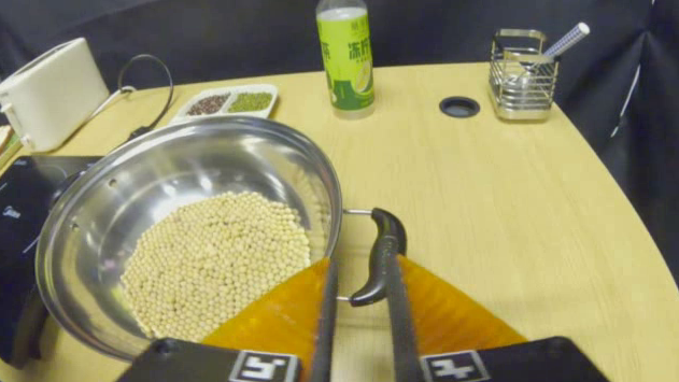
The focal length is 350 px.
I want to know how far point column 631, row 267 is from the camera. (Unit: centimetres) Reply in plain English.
Point column 631, row 267 has a depth from the camera of 21 centimetres.
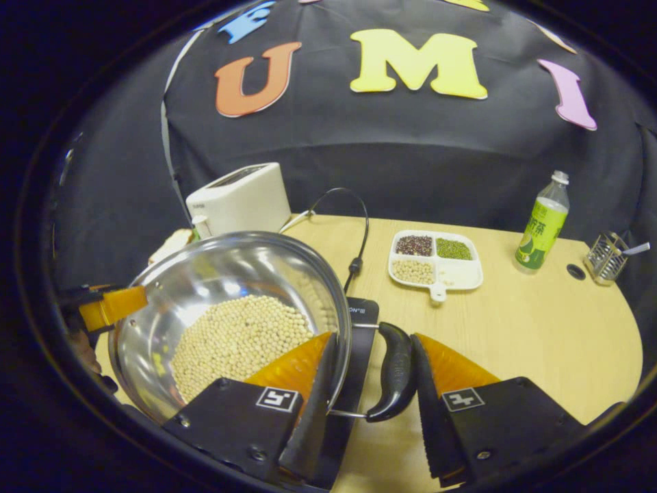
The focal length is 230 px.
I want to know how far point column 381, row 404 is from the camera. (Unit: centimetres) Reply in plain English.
Point column 381, row 404 has a depth from the camera of 8 centimetres.
